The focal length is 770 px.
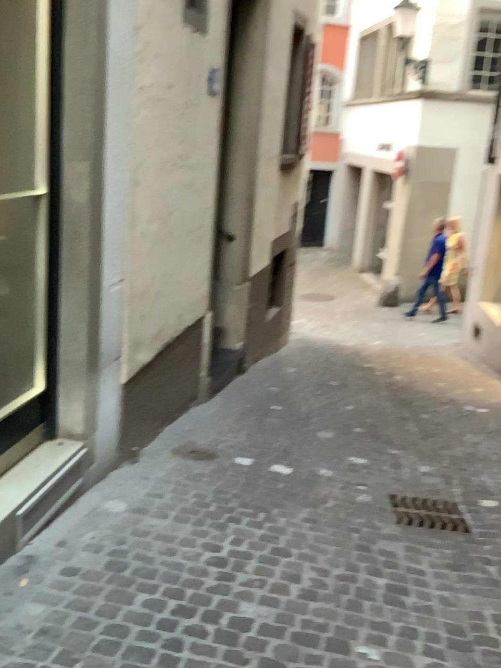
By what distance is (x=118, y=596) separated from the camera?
104 inches

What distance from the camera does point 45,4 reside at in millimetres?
2785

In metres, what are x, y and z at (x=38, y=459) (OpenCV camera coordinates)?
(-0.86, 0.51, 3.13)

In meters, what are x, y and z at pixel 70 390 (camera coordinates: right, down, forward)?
(-0.79, 0.25, 3.41)

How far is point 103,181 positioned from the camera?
317cm

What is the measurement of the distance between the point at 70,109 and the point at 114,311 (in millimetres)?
869

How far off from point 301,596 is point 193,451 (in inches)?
58.3

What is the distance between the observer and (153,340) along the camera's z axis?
4029 mm

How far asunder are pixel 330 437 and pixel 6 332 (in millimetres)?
2561

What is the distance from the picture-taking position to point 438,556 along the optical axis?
3.39 m

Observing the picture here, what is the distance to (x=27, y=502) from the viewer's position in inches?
113

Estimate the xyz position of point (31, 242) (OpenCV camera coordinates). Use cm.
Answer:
(-88, -37, 307)

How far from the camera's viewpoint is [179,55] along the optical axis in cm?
372

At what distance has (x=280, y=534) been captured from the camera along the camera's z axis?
11.0 ft

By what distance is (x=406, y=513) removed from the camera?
382 centimetres

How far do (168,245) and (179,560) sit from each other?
1685mm

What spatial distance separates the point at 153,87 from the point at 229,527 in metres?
1.99
